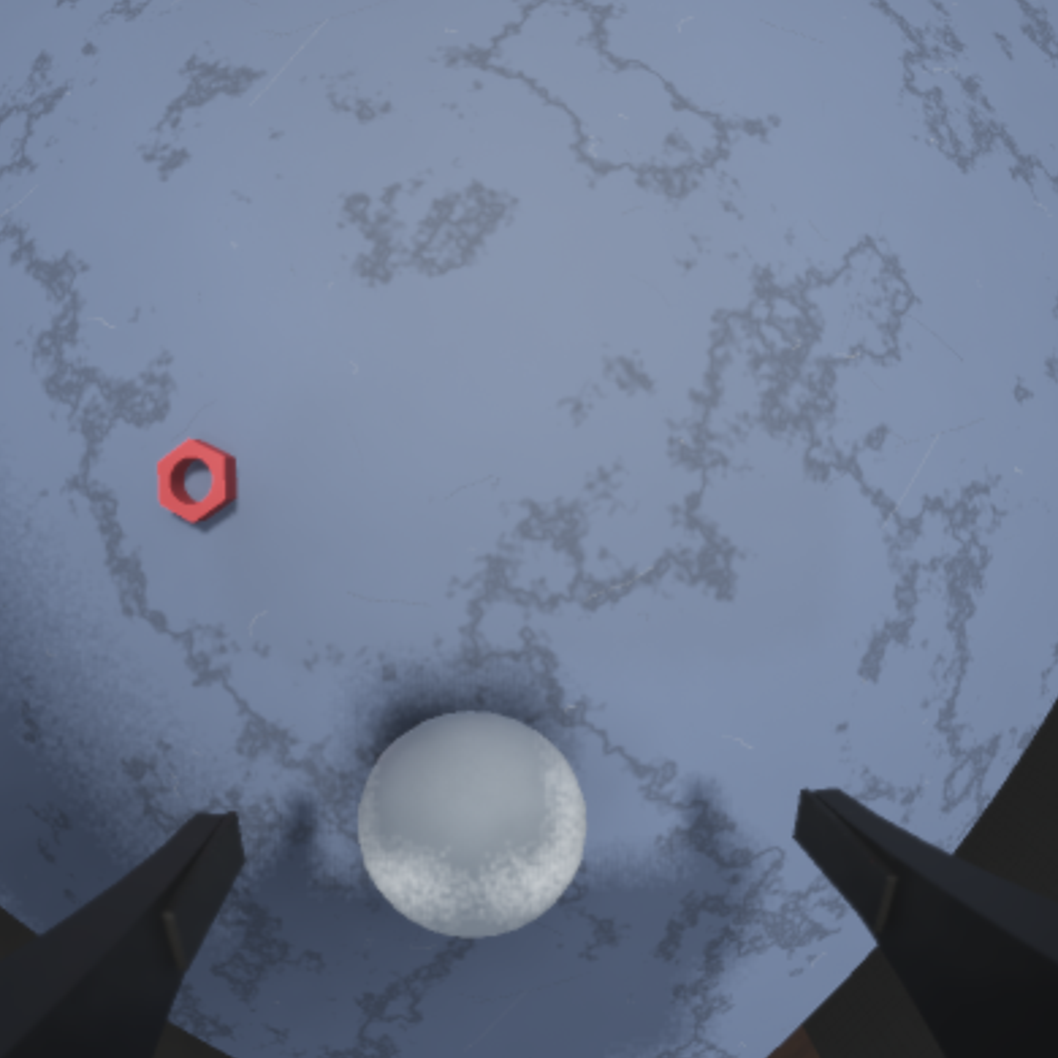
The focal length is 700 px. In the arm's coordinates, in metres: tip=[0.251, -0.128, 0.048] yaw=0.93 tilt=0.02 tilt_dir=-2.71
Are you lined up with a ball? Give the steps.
Ball: pixel (473, 823)
Where the gripper would land: (517, 769)
Gap right in the image ≈ -0.009 m
Gap up in the image ≈ -0.008 m
Image right, in the arm's axes = (cos(yaw), sin(yaw)) = (cos(0.93), sin(0.93)) = (0.598, 0.802)
Image up, in the arm's axes = (-sin(yaw), cos(yaw)) = (-0.802, 0.598)
Move = gap right * image right + gap up * image up = -0.009 * (0.598, 0.802) + (-0.008) * (-0.802, 0.598) = (0.001, -0.012) m
Goal = tip + move = (0.251, -0.128) + (0.001, -0.012) = (0.252, -0.140) m
Length of the move = sqrt(0.001^2 + (-0.012)^2) = 0.012 m
Lined up (within 0.02 m)? 0.012 < 0.02, so yes
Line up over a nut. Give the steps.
Nut: pixel (177, 470)
Where the gripper would land: (517, 769)
Gap right in the image ≈ -0.086 m
Gap up in the image ≈ 0.069 m
Image right, in the arm's axes = (cos(yaw), sin(yaw)) = (cos(0.93), sin(0.93)) = (0.598, 0.802)
Image up, in the arm's axes = (-sin(yaw), cos(yaw)) = (-0.802, 0.598)
Move = gap right * image right + gap up * image up = -0.086 * (0.598, 0.802) + 0.069 * (-0.802, 0.598) = (-0.107, -0.028) m
Goal = tip + move = (0.251, -0.128) + (-0.107, -0.028) = (0.144, -0.156) m
Length of the move = sqrt((-0.107)^2 + (-0.028)^2) = 0.111 m
Lined up already (within 0.02 m)? 0.111 >= 0.02, so no
